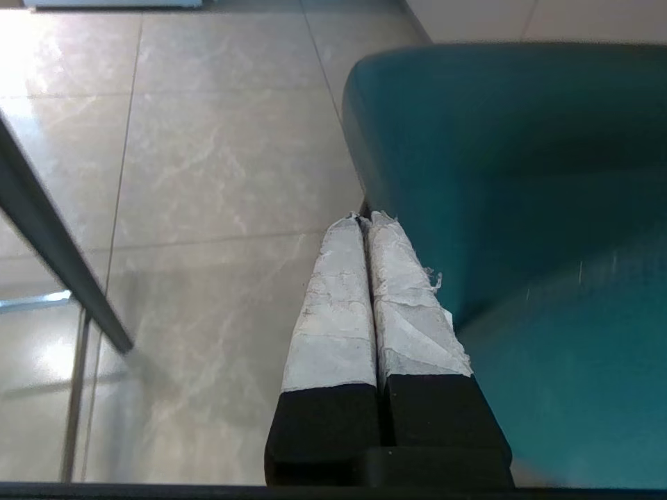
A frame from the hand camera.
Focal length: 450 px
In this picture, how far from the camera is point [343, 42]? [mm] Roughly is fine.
1654 mm

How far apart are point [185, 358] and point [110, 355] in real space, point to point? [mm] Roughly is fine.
142 mm

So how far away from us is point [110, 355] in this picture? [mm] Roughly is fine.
837 mm

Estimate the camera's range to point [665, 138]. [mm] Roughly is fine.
385 mm

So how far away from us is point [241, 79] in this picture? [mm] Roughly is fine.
1451 mm

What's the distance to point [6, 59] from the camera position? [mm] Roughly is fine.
1380 mm

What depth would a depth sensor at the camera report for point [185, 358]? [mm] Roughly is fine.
853 mm

